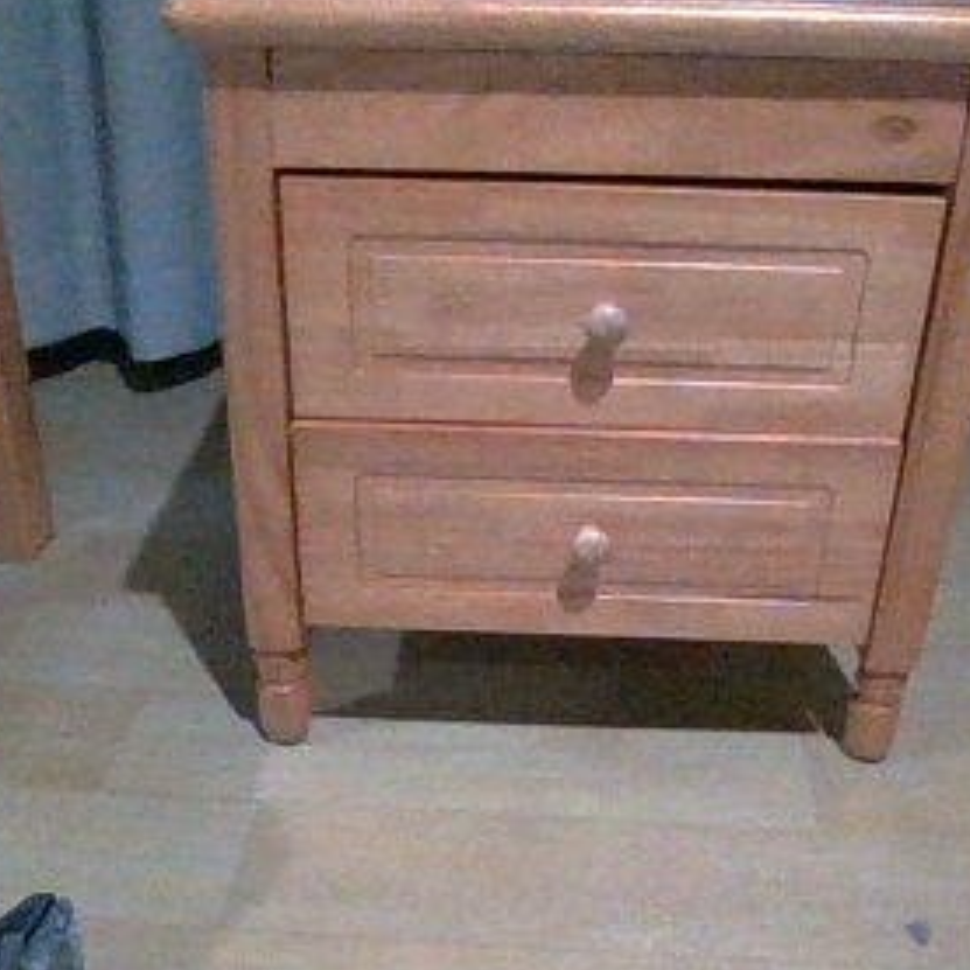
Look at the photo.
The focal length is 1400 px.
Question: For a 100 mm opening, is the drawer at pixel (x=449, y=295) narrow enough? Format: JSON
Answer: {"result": false}

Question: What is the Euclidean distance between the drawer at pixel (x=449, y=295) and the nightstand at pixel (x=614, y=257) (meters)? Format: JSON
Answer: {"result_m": 0.096}

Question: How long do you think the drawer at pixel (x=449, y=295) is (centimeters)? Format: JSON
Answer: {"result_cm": 36.2}

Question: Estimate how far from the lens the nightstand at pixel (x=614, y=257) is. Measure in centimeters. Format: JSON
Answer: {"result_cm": 78.8}

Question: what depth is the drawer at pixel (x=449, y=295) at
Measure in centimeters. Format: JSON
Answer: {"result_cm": 80.1}

